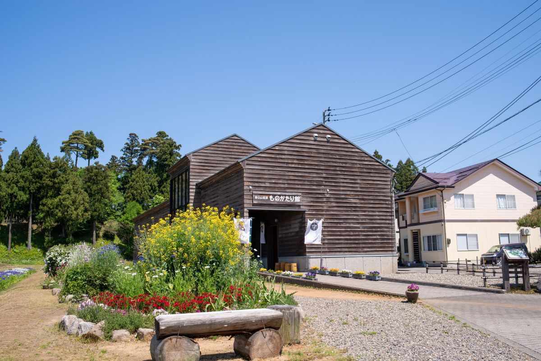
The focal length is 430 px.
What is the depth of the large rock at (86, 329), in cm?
769.1
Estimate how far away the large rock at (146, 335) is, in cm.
765.6
